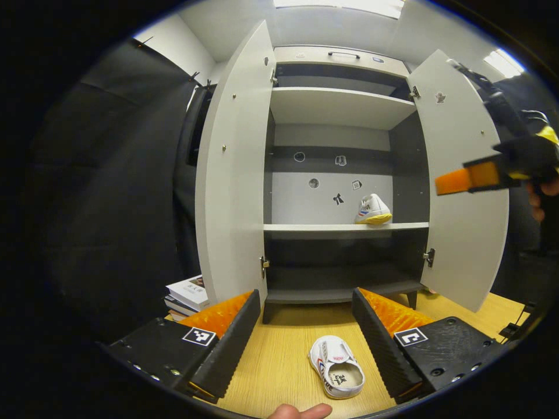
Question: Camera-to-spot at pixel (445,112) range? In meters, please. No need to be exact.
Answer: Approx. 0.25 m

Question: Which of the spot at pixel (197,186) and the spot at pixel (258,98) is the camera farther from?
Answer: The spot at pixel (258,98)

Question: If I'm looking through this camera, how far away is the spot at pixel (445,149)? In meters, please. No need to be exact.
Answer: Approx. 0.29 m

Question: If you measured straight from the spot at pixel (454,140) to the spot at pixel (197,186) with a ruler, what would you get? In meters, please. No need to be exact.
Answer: Approx. 0.50 m

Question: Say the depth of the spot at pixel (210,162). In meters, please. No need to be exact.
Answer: Approx. 0.19 m

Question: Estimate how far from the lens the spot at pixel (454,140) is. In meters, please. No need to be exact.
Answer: Approx. 0.25 m

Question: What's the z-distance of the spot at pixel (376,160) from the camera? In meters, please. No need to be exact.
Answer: Approx. 0.63 m

